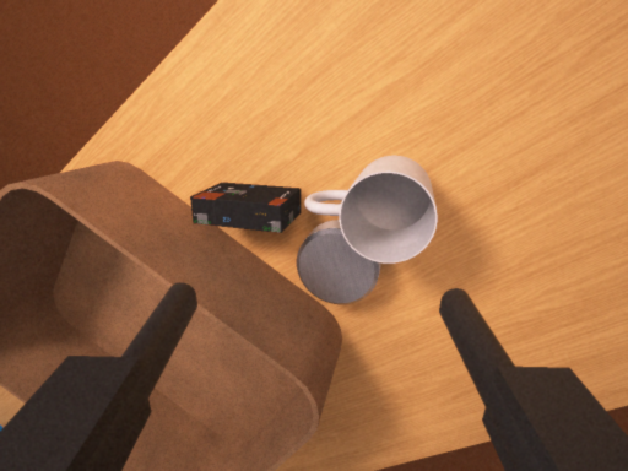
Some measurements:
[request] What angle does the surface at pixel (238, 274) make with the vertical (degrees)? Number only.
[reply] 0
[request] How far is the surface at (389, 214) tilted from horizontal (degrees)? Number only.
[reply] 0
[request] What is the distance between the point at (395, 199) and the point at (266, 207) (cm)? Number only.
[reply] 12
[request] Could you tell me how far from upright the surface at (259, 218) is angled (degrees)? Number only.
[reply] 90
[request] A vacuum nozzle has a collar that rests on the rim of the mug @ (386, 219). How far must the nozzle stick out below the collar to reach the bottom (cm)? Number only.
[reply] 8
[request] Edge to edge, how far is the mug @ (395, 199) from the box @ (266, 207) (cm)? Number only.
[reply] 2
